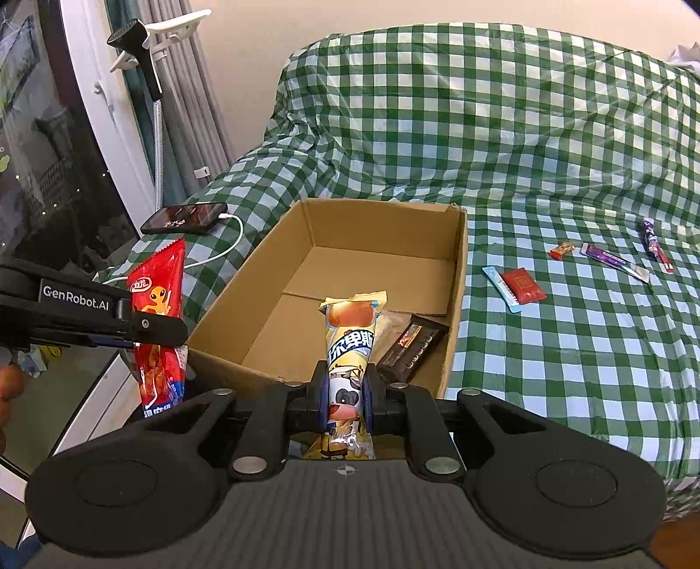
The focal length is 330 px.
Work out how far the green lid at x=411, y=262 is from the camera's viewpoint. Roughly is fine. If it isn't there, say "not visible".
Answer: not visible
Does this frame include the box? (yes/no)
Answer: yes
